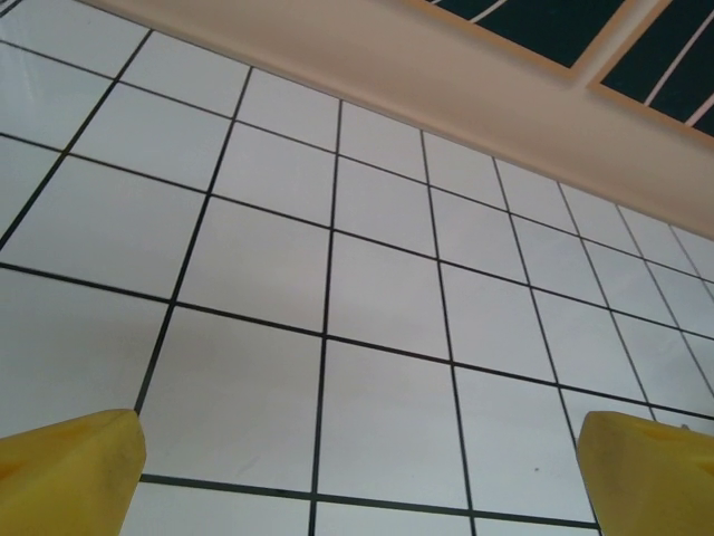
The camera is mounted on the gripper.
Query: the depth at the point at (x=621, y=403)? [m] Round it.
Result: Roughly 0.37 m.
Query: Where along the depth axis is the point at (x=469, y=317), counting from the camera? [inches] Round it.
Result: Looks like 14 in.
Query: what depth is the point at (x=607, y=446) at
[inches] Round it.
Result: Maybe 3 in.
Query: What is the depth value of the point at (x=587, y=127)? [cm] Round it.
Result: About 55 cm from the camera.
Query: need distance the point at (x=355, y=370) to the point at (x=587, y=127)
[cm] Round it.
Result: Approximately 46 cm.
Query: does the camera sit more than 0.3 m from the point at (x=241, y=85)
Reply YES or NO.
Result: YES
